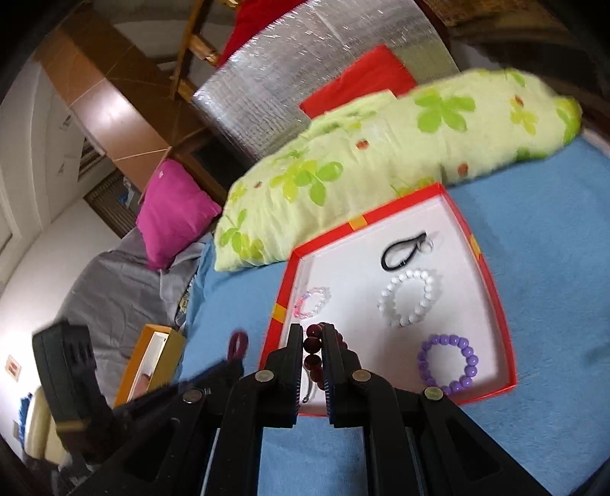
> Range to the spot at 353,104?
Somewhere near 21.5 inches.
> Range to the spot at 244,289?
Somewhere near 19.8 inches.
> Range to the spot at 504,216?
Somewhere near 7.9 inches.
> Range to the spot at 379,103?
Somewhere near 18.4 inches.
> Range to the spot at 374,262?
Somewhere near 11.7 inches.
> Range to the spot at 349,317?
Somewhere near 10.5 inches.
